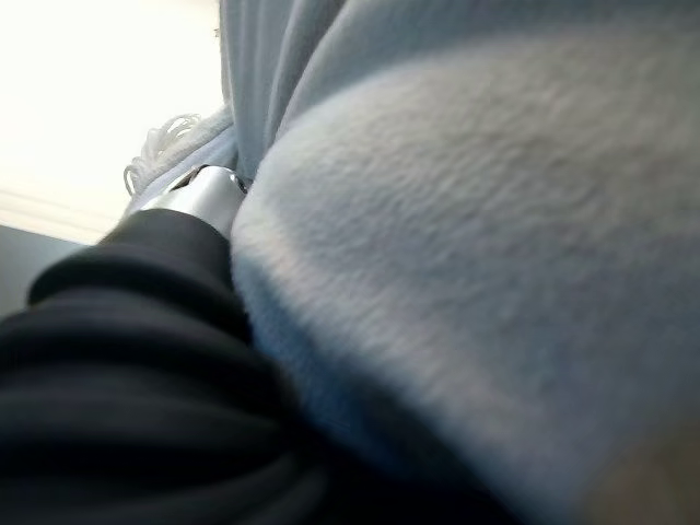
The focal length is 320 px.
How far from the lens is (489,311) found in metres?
0.050

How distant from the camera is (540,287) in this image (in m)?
0.048

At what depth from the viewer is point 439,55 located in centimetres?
6.0

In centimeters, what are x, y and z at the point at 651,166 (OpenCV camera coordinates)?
(4.5, -1.4, 4.3)

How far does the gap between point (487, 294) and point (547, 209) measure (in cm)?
1.5

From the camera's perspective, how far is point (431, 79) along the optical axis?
6.0 centimetres

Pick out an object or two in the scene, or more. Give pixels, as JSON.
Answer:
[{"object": "cushion", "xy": [470, 219]}]

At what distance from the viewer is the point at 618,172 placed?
1.76 inches

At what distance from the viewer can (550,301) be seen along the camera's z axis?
47mm

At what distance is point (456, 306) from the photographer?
53 mm

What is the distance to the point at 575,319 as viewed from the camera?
0.046 metres

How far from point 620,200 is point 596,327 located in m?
0.018

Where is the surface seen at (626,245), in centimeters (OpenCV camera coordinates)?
(4.2, -0.3, 4.4)

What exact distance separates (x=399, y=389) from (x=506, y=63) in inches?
2.25
